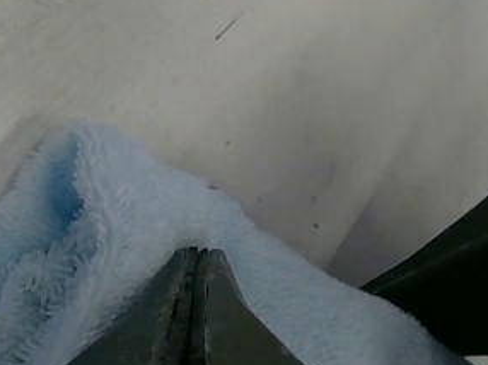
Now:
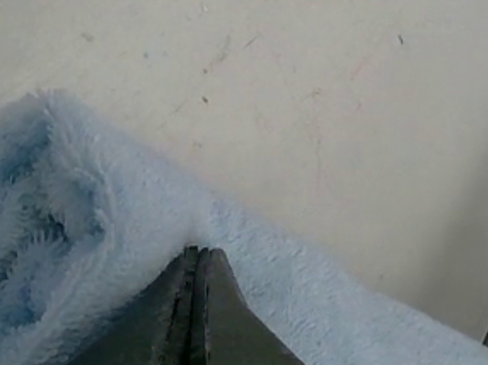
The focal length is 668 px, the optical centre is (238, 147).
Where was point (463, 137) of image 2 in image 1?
out of view
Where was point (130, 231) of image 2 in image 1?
moved
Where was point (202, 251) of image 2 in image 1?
on the gripper
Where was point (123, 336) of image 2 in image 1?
on the gripper
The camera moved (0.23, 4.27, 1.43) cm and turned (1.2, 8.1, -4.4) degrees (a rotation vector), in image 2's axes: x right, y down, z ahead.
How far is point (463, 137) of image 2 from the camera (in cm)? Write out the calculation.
Same point in image 1: out of view, so can't triangulate
Depth ≈ 31.4 cm
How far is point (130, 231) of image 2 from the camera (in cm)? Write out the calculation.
Same point in image 1: it moved, so can't triangulate
Depth ≈ 13.2 cm
